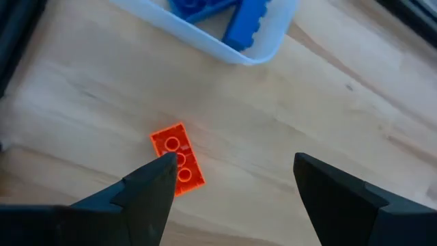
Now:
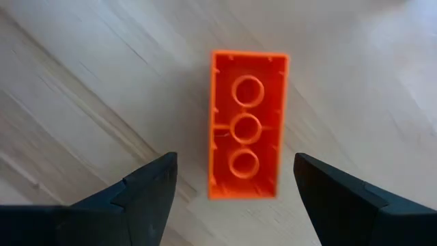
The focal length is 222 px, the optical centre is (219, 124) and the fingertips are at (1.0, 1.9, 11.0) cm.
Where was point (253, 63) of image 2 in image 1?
[169, 131]
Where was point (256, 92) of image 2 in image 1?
[176, 143]
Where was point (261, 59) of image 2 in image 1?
[172, 129]
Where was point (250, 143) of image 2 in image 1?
[182, 165]
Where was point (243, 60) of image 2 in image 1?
[164, 132]
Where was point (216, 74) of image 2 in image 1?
[155, 142]
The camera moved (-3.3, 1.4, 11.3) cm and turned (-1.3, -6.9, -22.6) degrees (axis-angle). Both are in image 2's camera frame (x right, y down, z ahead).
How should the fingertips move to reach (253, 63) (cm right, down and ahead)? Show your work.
In image 1: (169, 131)
Lens distortion: small
Corrected for the turn = (169, 131) rotated by (1.3, 6.9, 22.6) degrees = (198, 112)
Shift in x = 198 − 253 = -55 px
Pixels from centre = 198 − 219 = -21 px
Depth = (focal length × move right − pixels from centre × move ahead) ÷ shift = (222 × (-3.3) − (-21) × 11.3) ÷ (-55) = (-732.6 − (-237.3)) ÷ (-55) = -495.3 ÷ (-55) = 9.0 cm
Right of the camera = (x − centre x) × depth ÷ focal length = (253 − 219) × 9.0 ÷ 222 = 1.4 cm
Down from the camera = (y − centre y) × depth ÷ focal length = (63 − 124) × 9.0 ÷ 222 = -2.5 cm
From the fingertips = (right, down, depth) − fingertips = (1.4, -2.5, 9.0) − (1.0, 1.9, 11.0) = (0.4, -4.4, -2.0) cm
Between the fingers? no
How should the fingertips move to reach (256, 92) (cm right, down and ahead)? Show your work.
In image 1: (176, 143)
Lens distortion: small
Corrected for the turn = (176, 143) rotated by (1.3, 6.9, 22.6) degrees = (200, 125)
Shift in x = 200 − 256 = -56 px
Pixels from centre = 200 − 219 = -19 px
Depth = (focal length × move right − pixels from centre × move ahead) ÷ shift = (222 × (-3.3) − (-19) × 11.3) ÷ (-56) = (-732.6 − (-214.7)) ÷ (-56) = -517.9 ÷ (-56) = 9.2 cm
Right of the camera = (x − centre x) × depth ÷ focal length = (256 − 219) × 9.2 ÷ 222 = 1.5 cm
Down from the camera = (y − centre y) × depth ÷ focal length = (92 − 124) × 9.2 ÷ 222 = -1.3 cm
From the fingertips = (right, down, depth) − fingertips = (1.5, -1.3, 9.2) − (1.0, 1.9, 11.0) = (0.5, -3.2, -1.8) cm
Between the fingers? no
